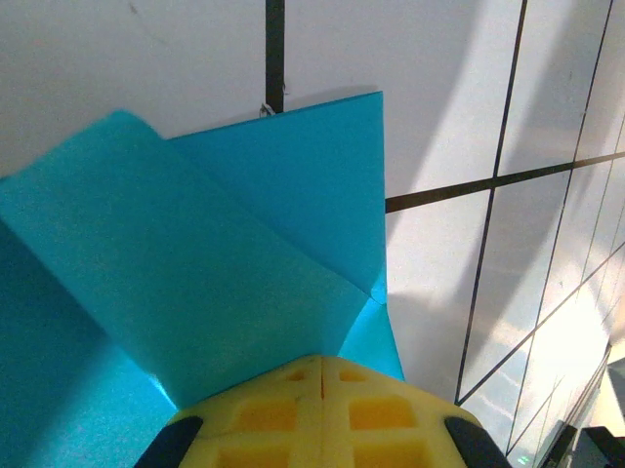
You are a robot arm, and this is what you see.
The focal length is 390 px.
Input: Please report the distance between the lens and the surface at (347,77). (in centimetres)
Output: 7.8 cm
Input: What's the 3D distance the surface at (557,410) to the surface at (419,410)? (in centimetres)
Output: 40.5 cm
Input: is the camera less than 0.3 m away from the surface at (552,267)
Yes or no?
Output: yes
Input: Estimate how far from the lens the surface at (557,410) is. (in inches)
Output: 14.7 in
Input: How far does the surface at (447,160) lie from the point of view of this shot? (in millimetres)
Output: 113 mm
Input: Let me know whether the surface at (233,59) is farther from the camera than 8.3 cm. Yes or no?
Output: no
